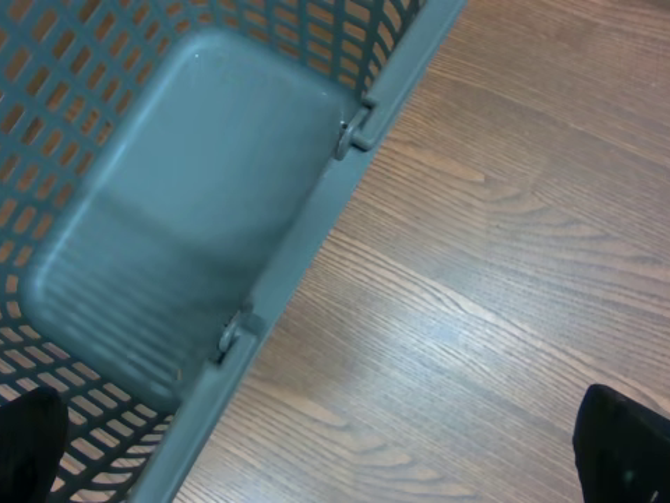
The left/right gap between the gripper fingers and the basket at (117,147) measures 19.9 cm to the left.
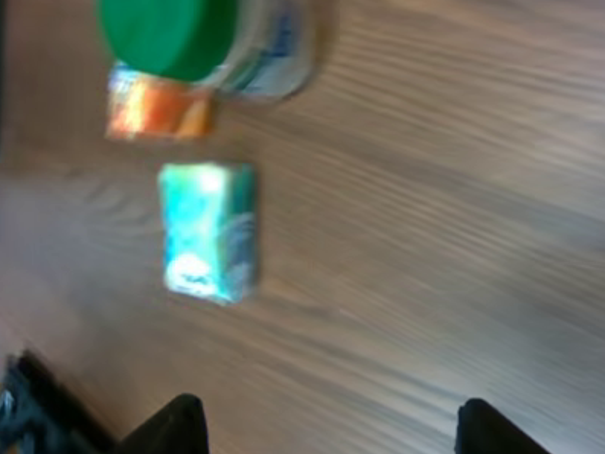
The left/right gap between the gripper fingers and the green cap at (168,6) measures 6.3 cm to the left.
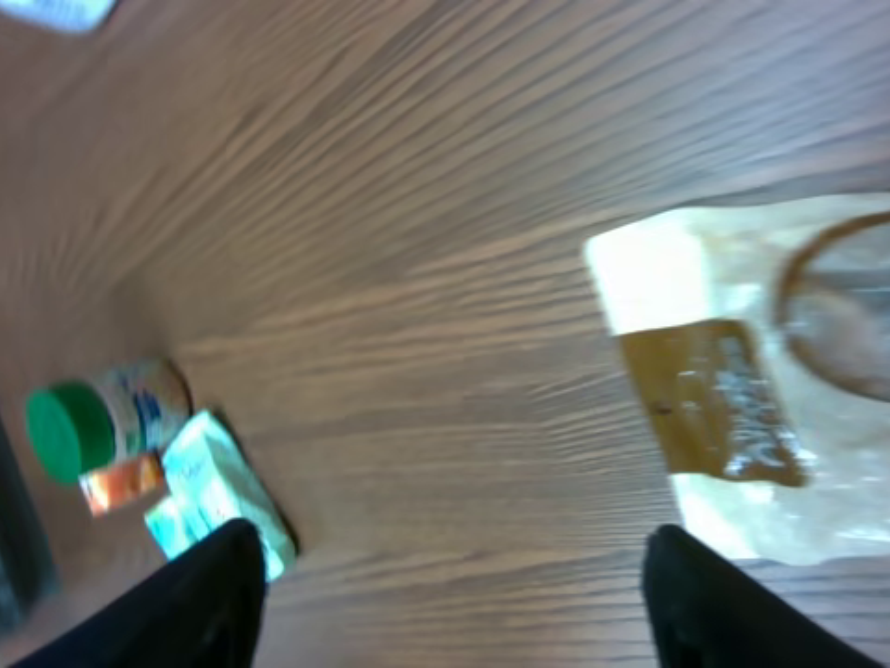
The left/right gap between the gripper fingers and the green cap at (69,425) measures 24.9 cm to the left.
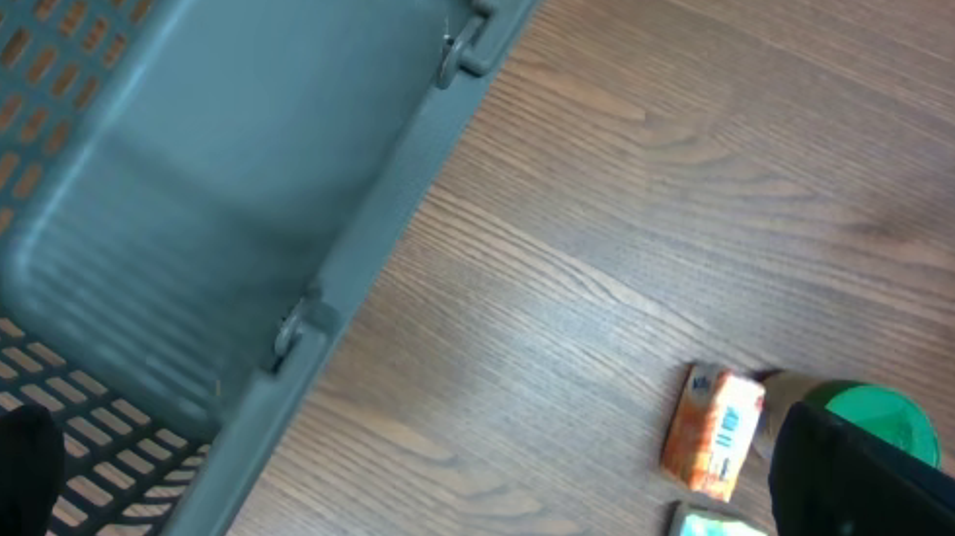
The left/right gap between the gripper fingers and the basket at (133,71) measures 19.5 cm to the left.
